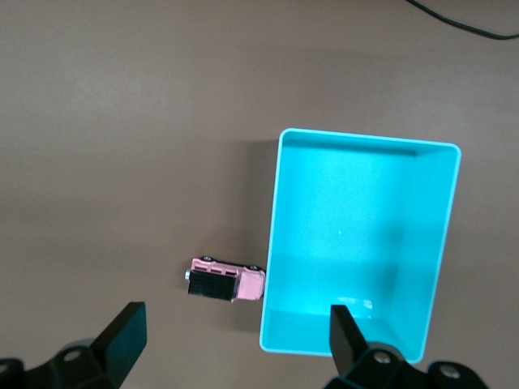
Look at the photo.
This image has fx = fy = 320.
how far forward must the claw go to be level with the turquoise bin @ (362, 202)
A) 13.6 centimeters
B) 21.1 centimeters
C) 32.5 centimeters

C

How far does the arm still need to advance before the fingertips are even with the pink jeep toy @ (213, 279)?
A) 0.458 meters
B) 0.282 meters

B

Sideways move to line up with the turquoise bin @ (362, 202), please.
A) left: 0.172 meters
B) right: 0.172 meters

B

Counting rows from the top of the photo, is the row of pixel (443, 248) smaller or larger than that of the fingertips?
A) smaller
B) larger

A

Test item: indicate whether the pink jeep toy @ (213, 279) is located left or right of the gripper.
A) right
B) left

B

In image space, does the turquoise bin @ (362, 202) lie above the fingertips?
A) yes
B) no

A

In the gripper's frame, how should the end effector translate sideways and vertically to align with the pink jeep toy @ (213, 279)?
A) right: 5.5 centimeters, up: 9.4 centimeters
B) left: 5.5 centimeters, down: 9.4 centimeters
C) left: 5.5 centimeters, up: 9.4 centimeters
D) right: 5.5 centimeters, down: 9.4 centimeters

B

